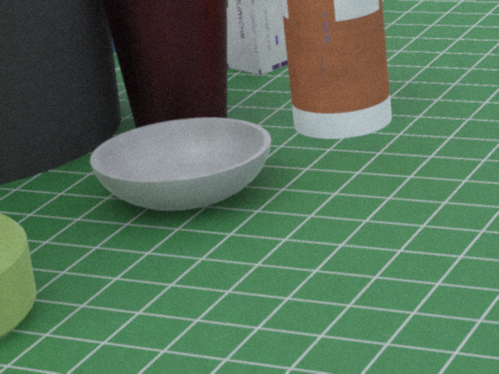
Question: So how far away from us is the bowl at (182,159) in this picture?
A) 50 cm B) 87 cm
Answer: B

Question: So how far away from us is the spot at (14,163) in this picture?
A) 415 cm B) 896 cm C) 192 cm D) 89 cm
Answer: D

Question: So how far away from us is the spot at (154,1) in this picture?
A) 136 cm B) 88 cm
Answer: B

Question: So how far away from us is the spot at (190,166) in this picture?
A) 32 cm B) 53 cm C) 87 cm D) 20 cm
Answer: C

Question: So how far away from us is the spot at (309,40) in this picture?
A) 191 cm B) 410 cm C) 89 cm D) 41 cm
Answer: C

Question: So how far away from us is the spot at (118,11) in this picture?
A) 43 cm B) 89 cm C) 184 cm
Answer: B

